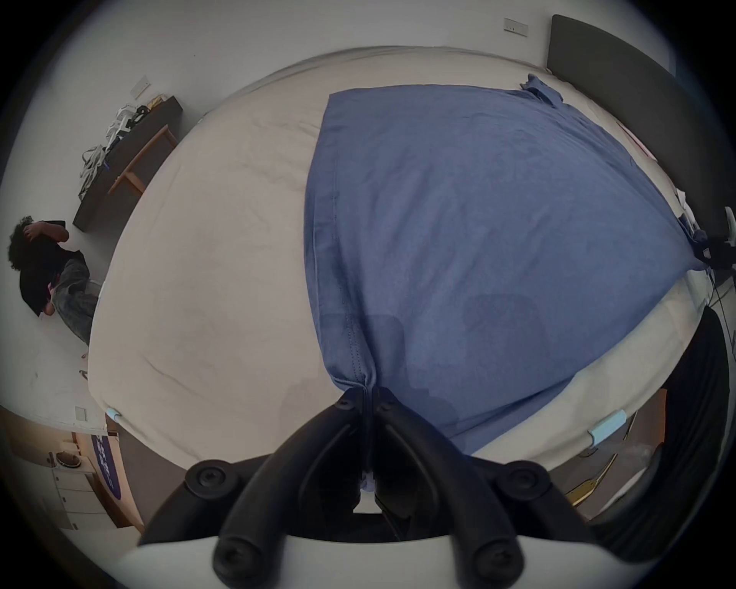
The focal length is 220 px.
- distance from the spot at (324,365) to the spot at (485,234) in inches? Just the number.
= 6.8
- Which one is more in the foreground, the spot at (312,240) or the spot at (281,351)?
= spot at (281,351)
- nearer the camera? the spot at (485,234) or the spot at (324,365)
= spot at (324,365)
